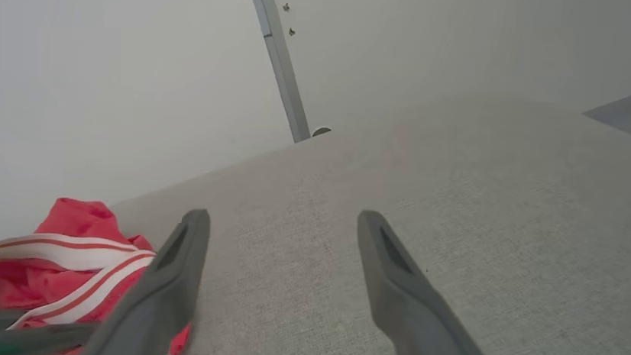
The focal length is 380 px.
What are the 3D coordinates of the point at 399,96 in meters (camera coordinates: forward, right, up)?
(0.692, 0.149, 0.146)

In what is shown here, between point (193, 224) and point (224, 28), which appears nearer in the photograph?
point (193, 224)

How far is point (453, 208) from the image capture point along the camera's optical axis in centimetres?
28.1

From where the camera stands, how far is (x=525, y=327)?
0.203m

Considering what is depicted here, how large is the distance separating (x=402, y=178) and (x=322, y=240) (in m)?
0.092

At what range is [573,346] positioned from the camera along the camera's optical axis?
19.2 cm

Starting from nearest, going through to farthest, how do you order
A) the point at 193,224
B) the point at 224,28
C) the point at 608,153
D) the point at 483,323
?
the point at 193,224
the point at 483,323
the point at 608,153
the point at 224,28

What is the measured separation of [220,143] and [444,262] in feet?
1.434

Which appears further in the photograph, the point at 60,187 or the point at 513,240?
the point at 60,187

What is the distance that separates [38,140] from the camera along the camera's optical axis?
51.8 cm

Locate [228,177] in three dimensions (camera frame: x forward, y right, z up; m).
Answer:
(0.396, -0.092, 0.000)

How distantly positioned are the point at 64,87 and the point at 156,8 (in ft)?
0.569

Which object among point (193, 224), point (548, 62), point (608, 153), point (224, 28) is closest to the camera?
point (193, 224)

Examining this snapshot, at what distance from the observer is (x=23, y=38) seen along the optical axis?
451mm

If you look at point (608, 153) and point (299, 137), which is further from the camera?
point (299, 137)

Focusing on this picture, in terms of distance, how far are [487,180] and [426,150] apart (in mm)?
68

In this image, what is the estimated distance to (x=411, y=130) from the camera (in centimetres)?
39.4

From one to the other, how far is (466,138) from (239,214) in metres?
0.215

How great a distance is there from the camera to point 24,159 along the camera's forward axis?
524 mm

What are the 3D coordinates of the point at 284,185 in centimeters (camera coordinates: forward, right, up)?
(35.1, -2.9, -0.7)

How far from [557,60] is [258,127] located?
1.886 feet

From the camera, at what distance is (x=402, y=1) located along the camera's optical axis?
61.3 centimetres

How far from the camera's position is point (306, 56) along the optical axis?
0.615m
